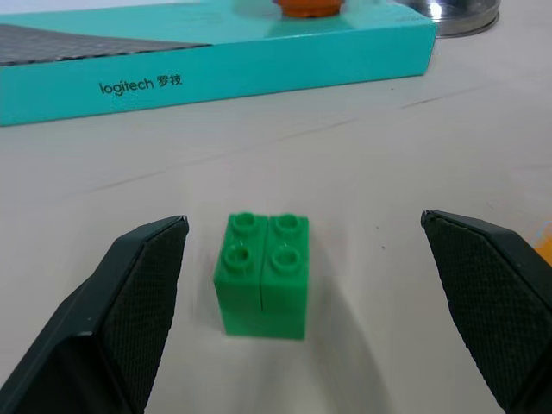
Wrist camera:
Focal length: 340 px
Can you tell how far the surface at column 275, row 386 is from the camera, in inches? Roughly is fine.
It's roughly 5 in from the lens.
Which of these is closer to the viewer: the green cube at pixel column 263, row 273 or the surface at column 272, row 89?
Pretty sure it's the green cube at pixel column 263, row 273.
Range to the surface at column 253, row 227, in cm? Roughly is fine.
The surface at column 253, row 227 sits about 13 cm away.
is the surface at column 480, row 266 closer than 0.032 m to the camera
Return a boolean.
False
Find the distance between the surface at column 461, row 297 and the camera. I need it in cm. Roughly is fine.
I'd say 8 cm.
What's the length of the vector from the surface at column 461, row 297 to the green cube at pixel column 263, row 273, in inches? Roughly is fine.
I get 2 in.
